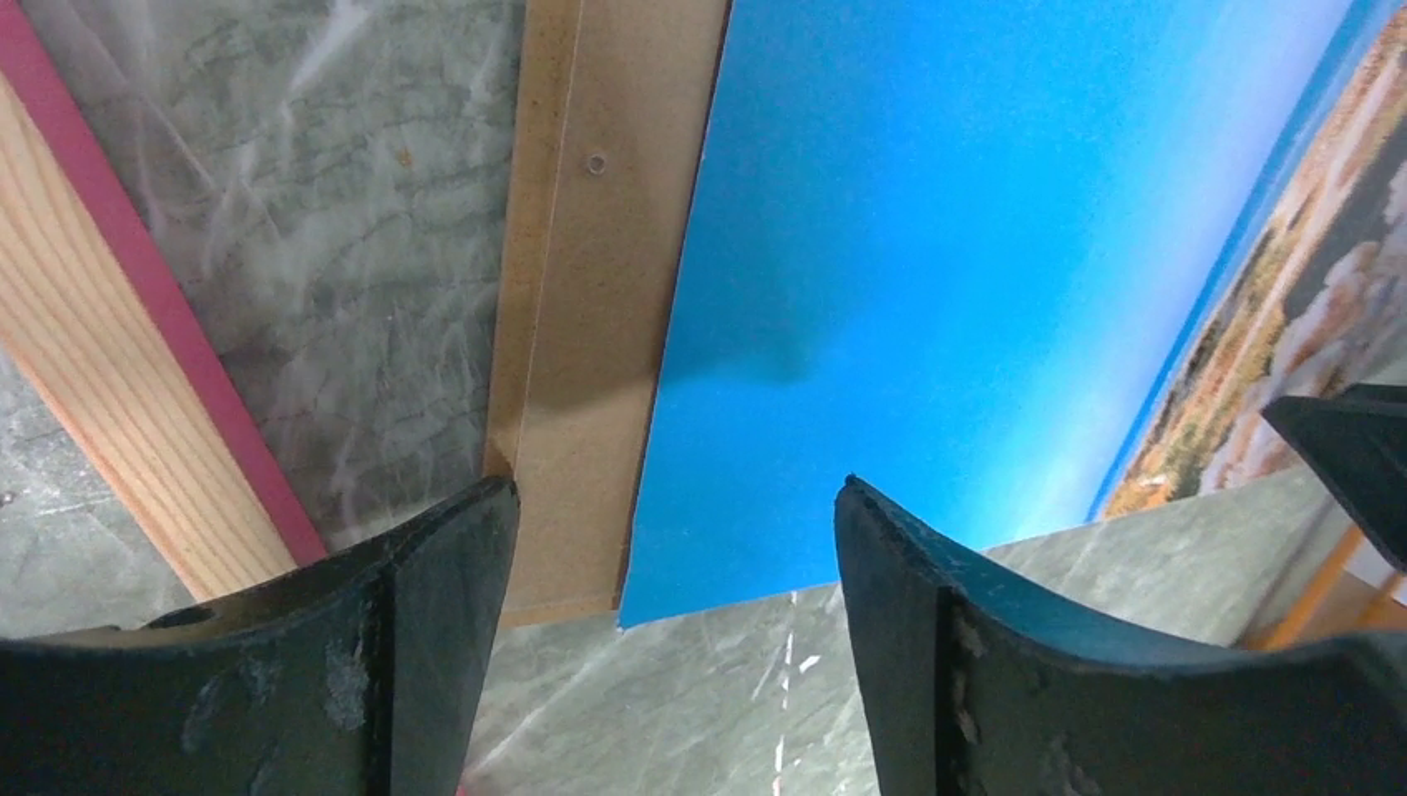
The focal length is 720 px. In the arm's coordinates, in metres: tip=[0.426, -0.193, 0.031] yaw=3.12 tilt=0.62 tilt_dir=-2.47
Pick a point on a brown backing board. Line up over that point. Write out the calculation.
Brown backing board: at (618, 53)
Spot straight below the gripper: (641, 450)
Offset right in the picture ≈ -0.003 m
Offset up in the picture ≈ 0.081 m
Picture right, in the arm's axes = (cos(yaw), sin(yaw)) = (cos(3.12), sin(3.12)) = (-1.000, 0.022)
Picture up, in the arm's axes = (-sin(yaw), cos(yaw)) = (-0.022, -1.000)
Move = offset right × picture right + offset up × picture up = -0.003 × (-1.000, 0.022) + 0.081 × (-0.022, -1.000) = (0.001, -0.081) m
Goal = tip + move = (0.426, -0.193) + (0.001, -0.081) = (0.427, -0.274) m
Distance to move = √(0.001² + (-0.081)²) = 0.081 m
Lined up already (within 0.02 m)? 0.081 ≥ 0.02, so no
